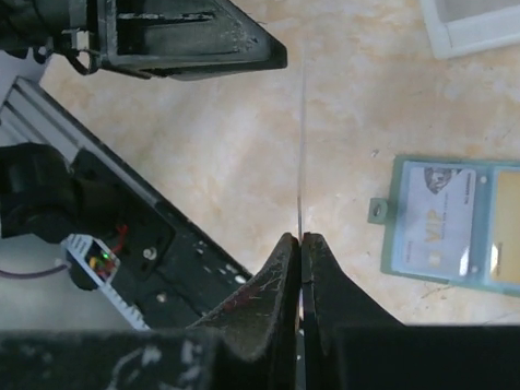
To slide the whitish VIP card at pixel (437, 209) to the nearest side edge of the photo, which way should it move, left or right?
right
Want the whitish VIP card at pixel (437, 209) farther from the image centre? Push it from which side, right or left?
left
